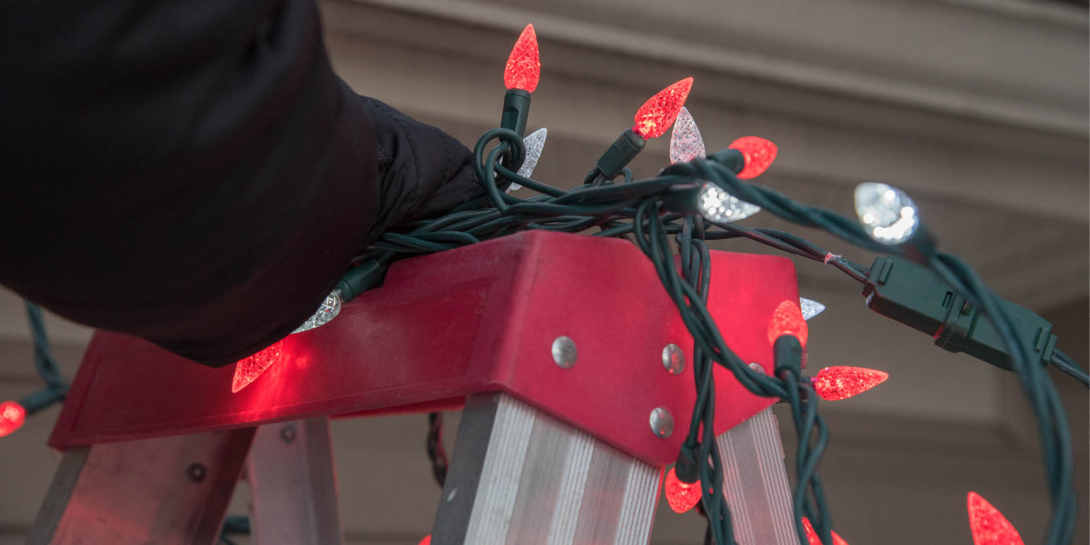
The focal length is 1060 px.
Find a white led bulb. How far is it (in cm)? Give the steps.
Location: (886, 212)
Edge pixels: (856, 186), (911, 235)
Span in pixels = √((911 - 856)² + (235 - 186)²) = 74 px
Real span ≈ 2.1 cm
Distance from the camera = focal length × real span / span in pixels = 1060 × 2.1 / 74 = 30.1 cm
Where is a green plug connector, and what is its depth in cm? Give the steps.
Location: (951, 313)
Edge pixels: (868, 280), (1051, 354)
Span in pixels = √((1051 - 868)² + (354 - 280)²) = 197 px
Real span ≈ 7.3 cm
Distance from the camera = focal length × real span / span in pixels = 1060 × 7.3 / 197 = 39.3 cm
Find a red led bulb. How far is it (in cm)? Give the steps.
Location: (846, 381)
Edge pixels: (811, 384), (888, 375)
Span in pixels = √((888 - 811)² + (384 - 375)²) = 78 px
Real span ≈ 2.9 cm
Distance from the camera = focal length × real span / span in pixels = 1060 × 2.9 / 78 = 39.4 cm
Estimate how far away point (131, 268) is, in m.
0.34
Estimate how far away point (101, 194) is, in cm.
31.7
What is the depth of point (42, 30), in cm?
29.4
